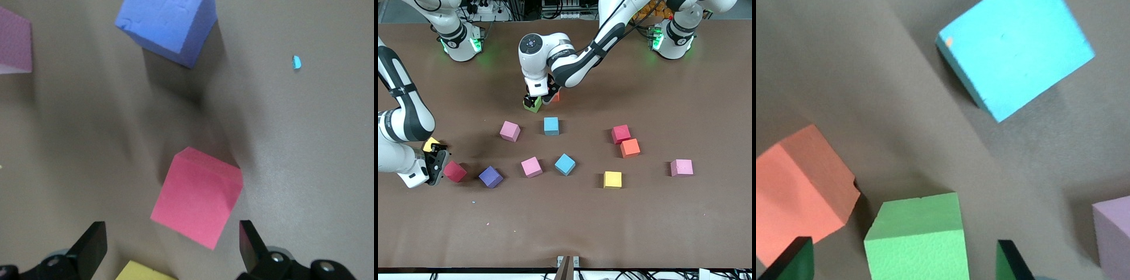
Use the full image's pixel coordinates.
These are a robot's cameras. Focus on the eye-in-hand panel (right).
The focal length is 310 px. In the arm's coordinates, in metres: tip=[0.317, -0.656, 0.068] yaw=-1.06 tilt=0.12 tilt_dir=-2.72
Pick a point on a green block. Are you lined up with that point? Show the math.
Green block: pixel (918, 266)
Going straight down, the gripper lands at: (907, 241)
Error right in the image: about 0.006 m
Error up in the image: about -0.015 m
Image right, in the arm's axes = (cos(yaw), sin(yaw)) = (cos(-1.06), sin(-1.06)) = (0.489, -0.872)
Image up, in the arm's axes = (-sin(yaw), cos(yaw)) = (0.872, 0.489)
Move = error right * image right + error up * image up = 0.006 * (0.489, -0.872) + (-0.015) * (0.872, 0.489) = (-0.010, -0.013) m
Target = tip + move = (0.317, -0.656) + (-0.010, -0.013) = (0.307, -0.669) m
Distance to move = sqrt((-0.010)^2 + (-0.013)^2) = 0.016 m
Lined up (within 0.02 m)? 0.016 < 0.02, so yes
